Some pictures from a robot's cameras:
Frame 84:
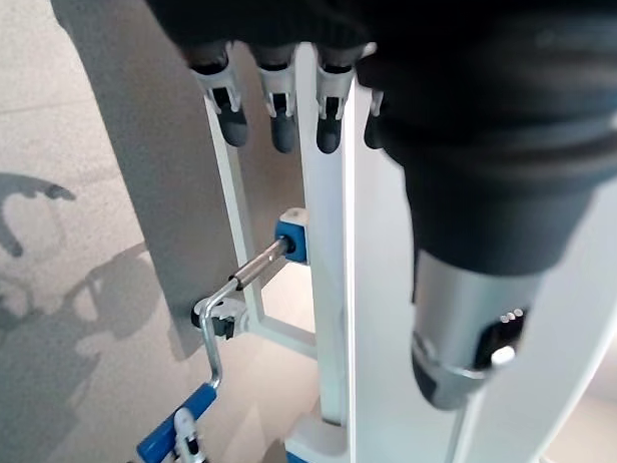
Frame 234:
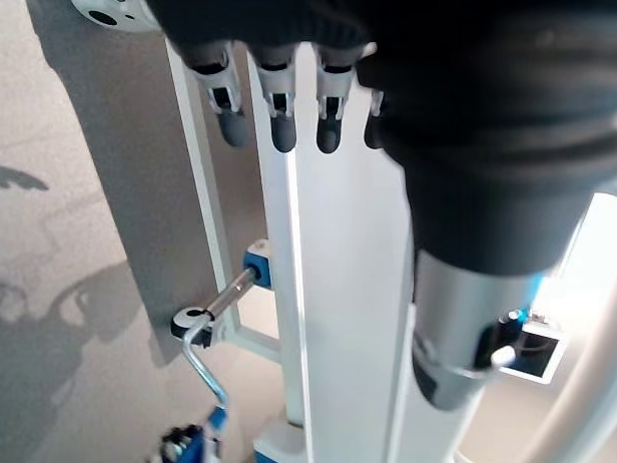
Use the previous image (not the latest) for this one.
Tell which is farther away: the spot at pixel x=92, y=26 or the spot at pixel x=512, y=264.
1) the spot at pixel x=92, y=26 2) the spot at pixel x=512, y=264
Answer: 1)
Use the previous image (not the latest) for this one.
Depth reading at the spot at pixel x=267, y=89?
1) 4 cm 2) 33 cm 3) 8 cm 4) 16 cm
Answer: 4)
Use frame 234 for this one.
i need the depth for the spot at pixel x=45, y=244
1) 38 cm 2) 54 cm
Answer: 2)
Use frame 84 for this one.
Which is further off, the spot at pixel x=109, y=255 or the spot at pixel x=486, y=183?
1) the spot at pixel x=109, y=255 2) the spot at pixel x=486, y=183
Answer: 1)
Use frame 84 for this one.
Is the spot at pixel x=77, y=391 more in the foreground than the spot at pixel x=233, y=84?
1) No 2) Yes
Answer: 1)
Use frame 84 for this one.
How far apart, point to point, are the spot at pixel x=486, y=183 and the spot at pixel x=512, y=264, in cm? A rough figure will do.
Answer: 2 cm
